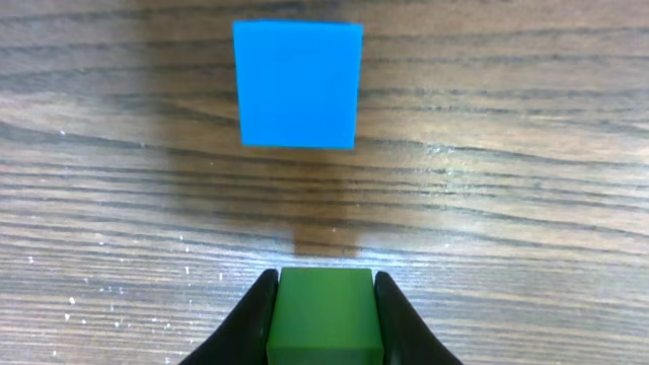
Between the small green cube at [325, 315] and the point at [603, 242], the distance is 11.0 cm.
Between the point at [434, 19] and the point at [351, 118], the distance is 4.2 cm.
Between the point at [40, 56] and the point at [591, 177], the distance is 17.4 cm.
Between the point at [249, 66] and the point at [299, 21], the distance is 2.9 cm.
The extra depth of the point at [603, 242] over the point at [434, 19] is 3.0 cm.
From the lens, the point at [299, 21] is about 8.8 cm away.
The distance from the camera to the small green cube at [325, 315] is 7.9 cm.
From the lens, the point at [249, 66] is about 6.8 cm away.
